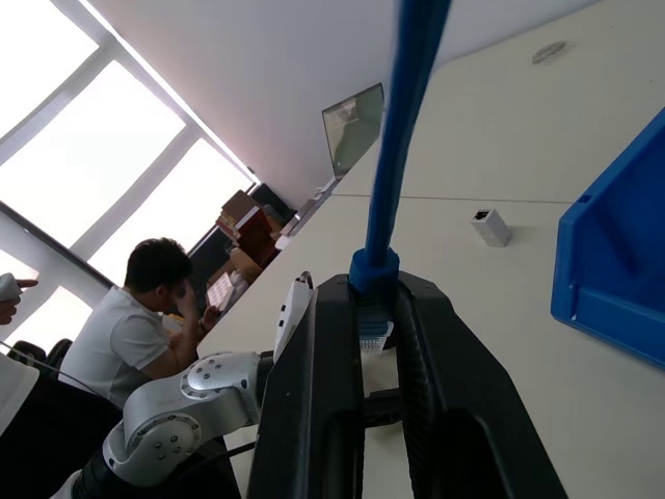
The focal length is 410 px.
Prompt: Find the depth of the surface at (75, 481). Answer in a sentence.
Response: Relative to the camera, the surface at (75, 481) sits at a depth of 332 mm.

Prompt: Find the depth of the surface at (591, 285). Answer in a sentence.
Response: Relative to the camera, the surface at (591, 285) sits at a depth of 230 mm.

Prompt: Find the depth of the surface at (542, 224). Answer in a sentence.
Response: Relative to the camera, the surface at (542, 224) sits at a depth of 352 mm.

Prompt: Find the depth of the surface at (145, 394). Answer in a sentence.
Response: Relative to the camera, the surface at (145, 394) sits at a depth of 324 mm.

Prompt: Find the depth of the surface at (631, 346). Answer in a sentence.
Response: Relative to the camera, the surface at (631, 346) sits at a depth of 203 mm.

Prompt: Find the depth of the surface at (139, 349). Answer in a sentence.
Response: Relative to the camera, the surface at (139, 349) sits at a depth of 1164 mm.

